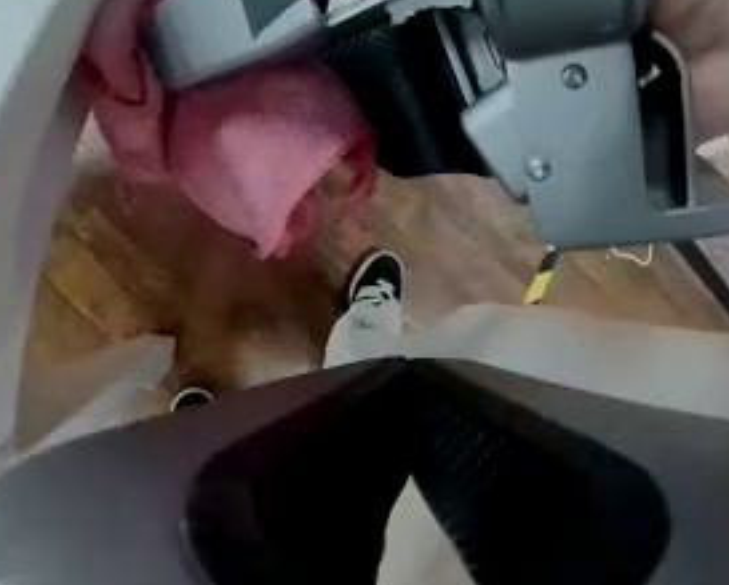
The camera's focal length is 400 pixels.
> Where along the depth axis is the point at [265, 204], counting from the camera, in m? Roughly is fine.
0.13 meters
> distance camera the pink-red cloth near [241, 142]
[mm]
119 millimeters
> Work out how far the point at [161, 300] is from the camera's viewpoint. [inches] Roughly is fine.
29 inches
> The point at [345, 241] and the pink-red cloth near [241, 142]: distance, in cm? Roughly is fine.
76 centimeters
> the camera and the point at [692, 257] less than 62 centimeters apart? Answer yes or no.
No
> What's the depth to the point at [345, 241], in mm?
875 millimeters
